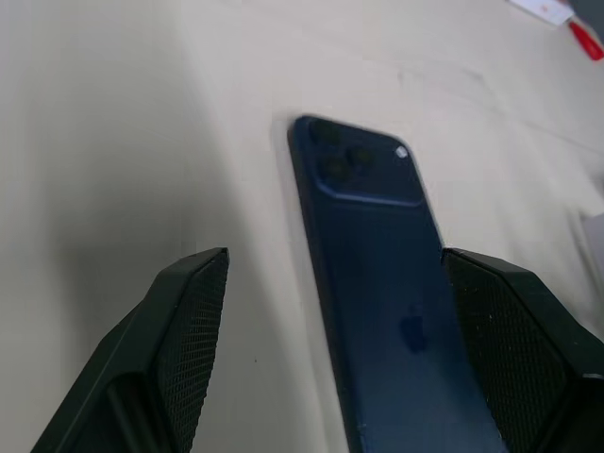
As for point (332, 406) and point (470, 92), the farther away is point (470, 92).
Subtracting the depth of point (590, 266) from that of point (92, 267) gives -18.6 cm.
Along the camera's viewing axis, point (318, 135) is 17.6 cm out.
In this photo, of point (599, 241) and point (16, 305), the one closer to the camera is point (16, 305).
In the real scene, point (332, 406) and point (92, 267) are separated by 9.5 cm, point to point.
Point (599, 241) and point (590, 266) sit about 2.3 cm from each other.
